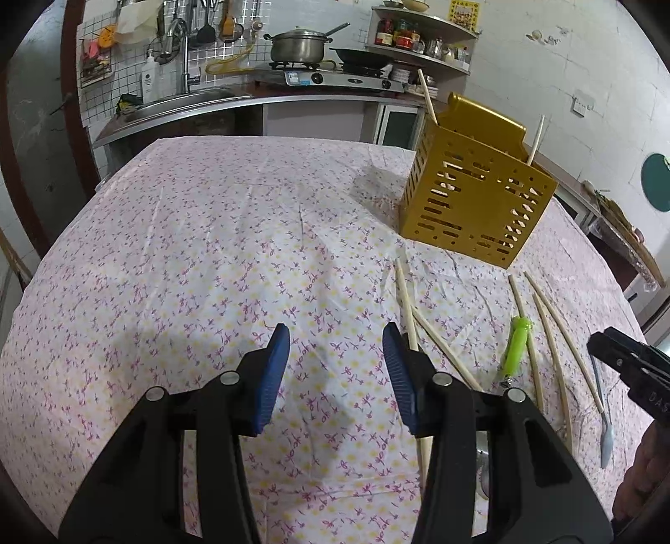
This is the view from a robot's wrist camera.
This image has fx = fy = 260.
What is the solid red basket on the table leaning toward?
The basket on the table isn't solid red; it is a golden yellow one with slots cut through it.
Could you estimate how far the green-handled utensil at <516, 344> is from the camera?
18.5 centimetres.
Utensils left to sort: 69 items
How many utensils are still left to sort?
69 items
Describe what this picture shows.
Black gripper fingers reach over a cloth-covered table with a basket, wooden sticks and a few utensils on it, with a kitchen counter, stove and shelves behind.
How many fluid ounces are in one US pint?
16 US fluid ounces
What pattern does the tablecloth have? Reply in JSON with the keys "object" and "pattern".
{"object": "tablecloth", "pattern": "small floral print"}
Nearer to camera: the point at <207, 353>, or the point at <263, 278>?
The point at <207, 353>.
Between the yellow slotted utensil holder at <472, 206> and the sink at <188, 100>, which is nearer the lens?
The yellow slotted utensil holder.
